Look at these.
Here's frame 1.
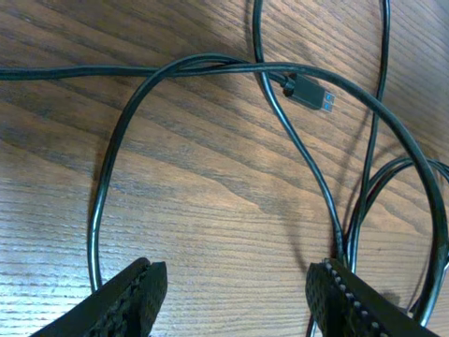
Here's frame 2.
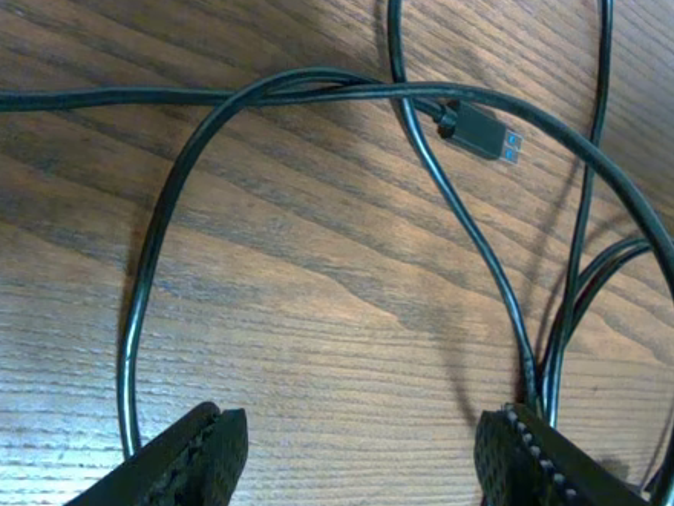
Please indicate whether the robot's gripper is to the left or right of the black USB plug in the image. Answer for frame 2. left
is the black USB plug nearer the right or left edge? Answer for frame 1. right
